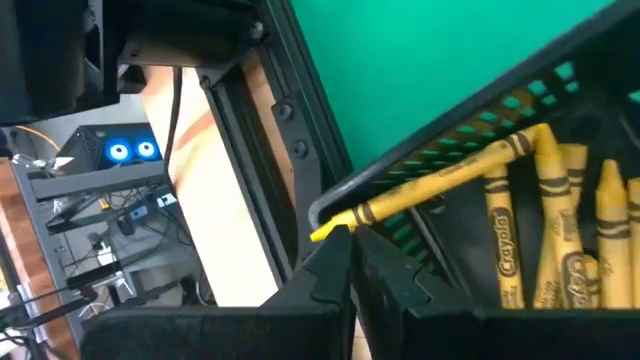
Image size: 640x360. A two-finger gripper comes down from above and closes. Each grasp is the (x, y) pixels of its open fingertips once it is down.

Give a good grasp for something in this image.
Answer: [[170, 101], [199, 145]]

